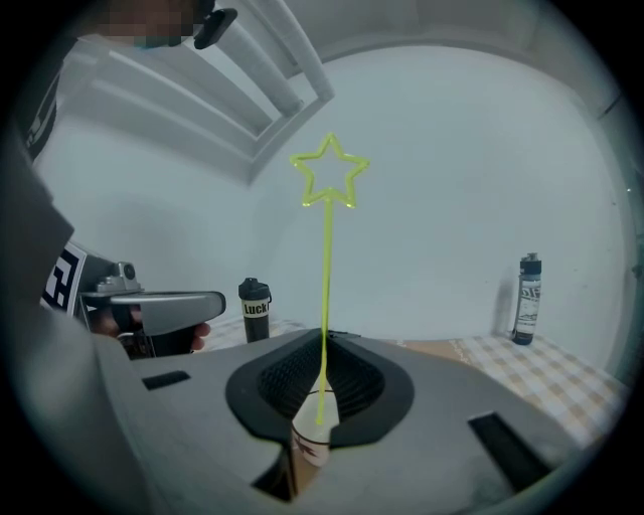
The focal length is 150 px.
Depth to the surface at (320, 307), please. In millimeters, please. 565
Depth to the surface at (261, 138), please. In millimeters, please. 772
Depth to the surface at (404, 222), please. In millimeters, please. 458
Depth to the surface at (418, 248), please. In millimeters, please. 438
